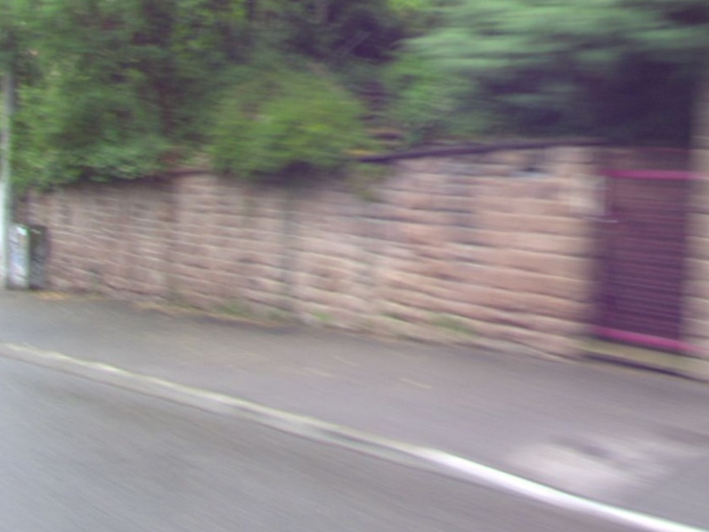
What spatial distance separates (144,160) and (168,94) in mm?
1580

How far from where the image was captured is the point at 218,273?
38.5 feet

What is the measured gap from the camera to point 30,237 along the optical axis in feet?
51.6

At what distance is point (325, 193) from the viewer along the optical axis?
1001 cm

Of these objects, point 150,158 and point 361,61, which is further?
point 361,61

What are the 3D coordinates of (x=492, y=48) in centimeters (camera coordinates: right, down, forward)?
(138, -212, 873)

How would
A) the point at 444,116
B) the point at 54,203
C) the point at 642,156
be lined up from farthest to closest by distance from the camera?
1. the point at 54,203
2. the point at 444,116
3. the point at 642,156

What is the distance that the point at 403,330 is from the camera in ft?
29.9

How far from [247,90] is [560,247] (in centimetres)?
537

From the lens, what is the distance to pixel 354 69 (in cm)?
1568

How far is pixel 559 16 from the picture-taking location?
6792 millimetres

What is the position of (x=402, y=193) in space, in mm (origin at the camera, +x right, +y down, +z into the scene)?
(499, -720, 9065)

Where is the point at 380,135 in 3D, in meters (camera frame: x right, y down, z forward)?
(0.31, -1.43, 10.01)

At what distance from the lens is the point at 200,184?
12093 millimetres

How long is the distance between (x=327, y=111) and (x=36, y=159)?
7417 mm

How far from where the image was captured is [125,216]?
13.8 meters

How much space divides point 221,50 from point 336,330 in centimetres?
655

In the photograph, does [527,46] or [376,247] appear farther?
[376,247]

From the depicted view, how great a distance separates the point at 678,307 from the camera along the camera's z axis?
858 cm

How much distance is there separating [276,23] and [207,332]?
7.85 metres

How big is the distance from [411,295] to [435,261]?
537 millimetres

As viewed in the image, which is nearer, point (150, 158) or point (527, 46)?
point (527, 46)

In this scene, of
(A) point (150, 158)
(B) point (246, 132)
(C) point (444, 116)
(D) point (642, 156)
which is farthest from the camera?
(A) point (150, 158)
